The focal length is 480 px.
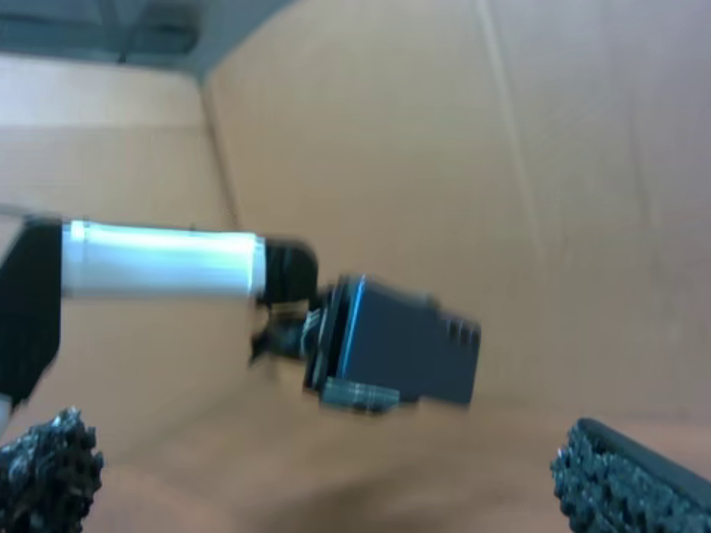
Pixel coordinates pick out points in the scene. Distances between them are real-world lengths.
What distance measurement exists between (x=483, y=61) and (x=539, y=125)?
11.9 centimetres

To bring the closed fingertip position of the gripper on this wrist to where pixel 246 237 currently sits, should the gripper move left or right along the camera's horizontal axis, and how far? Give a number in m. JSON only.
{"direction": "left", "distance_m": 0.101}

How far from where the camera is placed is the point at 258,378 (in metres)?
1.205

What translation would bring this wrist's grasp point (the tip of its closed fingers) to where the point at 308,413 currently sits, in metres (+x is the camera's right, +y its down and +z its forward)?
(-0.090, 0.262, 0.871)

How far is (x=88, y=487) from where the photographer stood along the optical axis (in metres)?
0.089

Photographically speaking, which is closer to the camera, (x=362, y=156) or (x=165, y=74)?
(x=362, y=156)

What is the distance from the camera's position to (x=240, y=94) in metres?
0.993

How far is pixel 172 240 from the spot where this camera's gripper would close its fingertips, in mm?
359

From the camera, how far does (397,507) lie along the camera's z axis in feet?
1.940

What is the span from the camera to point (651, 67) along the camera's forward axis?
535 millimetres

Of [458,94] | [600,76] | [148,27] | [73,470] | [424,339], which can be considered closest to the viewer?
[73,470]

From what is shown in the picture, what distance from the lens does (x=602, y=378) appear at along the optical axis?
64.0cm

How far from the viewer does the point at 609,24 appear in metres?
0.552

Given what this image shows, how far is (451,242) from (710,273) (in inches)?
12.61

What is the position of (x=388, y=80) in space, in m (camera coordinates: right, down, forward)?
(0.052, -0.292, 0.755)

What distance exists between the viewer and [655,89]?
0.536 m

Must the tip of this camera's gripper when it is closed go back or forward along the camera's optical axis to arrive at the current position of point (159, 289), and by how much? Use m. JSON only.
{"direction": "forward", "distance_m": 0.307}

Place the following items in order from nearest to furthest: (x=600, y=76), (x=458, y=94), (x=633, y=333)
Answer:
1. (x=600, y=76)
2. (x=633, y=333)
3. (x=458, y=94)

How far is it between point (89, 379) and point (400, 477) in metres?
0.624

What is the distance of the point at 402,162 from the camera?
77.0 cm

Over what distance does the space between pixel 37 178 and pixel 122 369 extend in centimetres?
39.5

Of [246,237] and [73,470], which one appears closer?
[73,470]

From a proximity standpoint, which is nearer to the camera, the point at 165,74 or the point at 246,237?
the point at 246,237

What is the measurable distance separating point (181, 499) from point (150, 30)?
283.4cm

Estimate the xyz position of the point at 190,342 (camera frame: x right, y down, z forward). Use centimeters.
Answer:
(-36.9, 17.0, 105.7)

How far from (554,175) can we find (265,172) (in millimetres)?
582

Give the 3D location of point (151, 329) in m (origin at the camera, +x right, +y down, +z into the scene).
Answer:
(-0.430, 0.133, 0.994)
